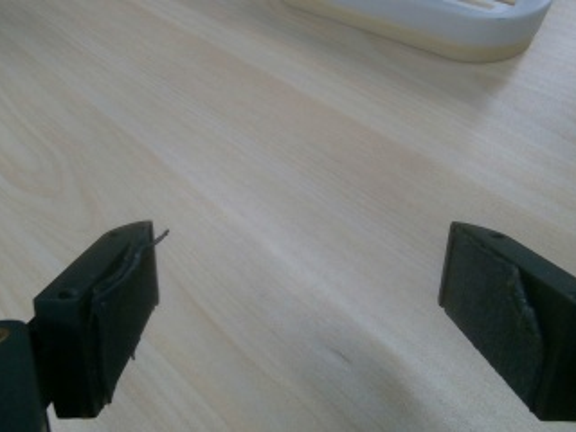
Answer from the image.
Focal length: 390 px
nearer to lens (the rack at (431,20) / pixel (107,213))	Pixel (107,213)
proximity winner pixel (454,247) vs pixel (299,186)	Pixel (454,247)
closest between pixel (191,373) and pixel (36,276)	Pixel (191,373)
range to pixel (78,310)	6.1 centimeters
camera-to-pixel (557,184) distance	16.9 centimeters
